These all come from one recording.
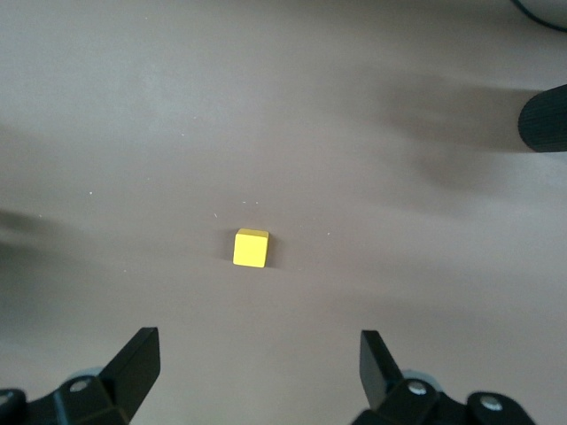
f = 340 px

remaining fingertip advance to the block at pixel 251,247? ~37.5 centimetres
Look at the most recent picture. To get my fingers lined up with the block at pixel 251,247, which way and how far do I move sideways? left 3.9 centimetres
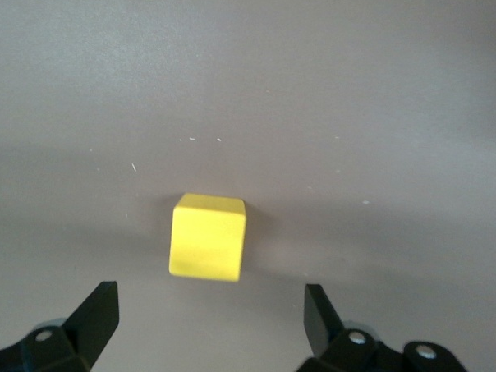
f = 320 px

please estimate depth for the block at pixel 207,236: ~22.2 centimetres
